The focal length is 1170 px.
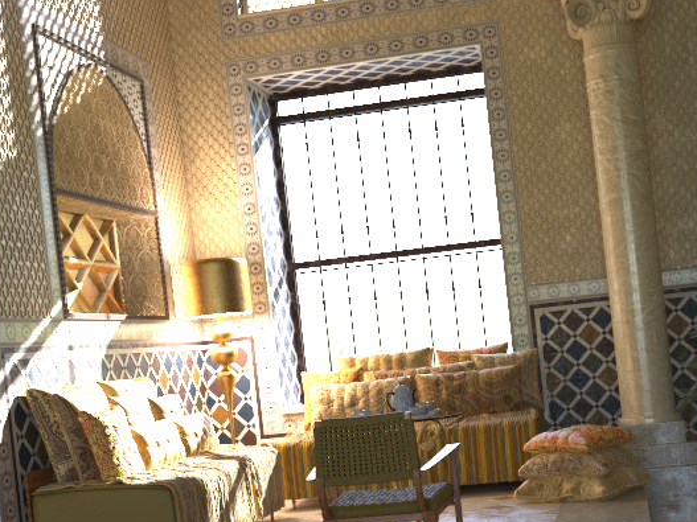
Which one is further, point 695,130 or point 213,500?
point 695,130

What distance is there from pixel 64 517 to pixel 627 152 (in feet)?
22.0

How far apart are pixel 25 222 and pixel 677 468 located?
6.67 meters

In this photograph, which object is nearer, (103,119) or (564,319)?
(103,119)

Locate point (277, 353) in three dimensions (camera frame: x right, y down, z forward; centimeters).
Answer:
(-85, 111, 1402)

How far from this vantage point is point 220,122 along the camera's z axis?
14233 millimetres

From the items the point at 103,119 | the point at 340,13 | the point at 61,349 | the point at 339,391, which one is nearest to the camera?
the point at 61,349

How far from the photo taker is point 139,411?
1068 centimetres

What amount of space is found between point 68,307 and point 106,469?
189 centimetres

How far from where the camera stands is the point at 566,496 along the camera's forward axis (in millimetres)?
10676

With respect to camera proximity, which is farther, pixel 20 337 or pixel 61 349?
pixel 61 349

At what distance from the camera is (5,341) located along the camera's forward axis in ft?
31.8

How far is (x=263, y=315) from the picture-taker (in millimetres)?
13988

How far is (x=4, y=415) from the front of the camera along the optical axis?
9.49 meters

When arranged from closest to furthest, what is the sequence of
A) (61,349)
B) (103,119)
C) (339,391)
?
(61,349)
(103,119)
(339,391)

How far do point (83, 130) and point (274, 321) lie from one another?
3.53m

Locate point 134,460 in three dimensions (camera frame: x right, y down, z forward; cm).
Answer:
(-178, 167, 981)

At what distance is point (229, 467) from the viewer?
1054 centimetres

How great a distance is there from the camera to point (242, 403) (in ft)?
45.9

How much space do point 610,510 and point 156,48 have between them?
24.8 feet

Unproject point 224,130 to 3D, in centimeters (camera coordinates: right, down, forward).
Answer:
(-146, -154, 1423)

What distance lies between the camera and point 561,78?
1334cm

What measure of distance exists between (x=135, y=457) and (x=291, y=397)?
465 centimetres
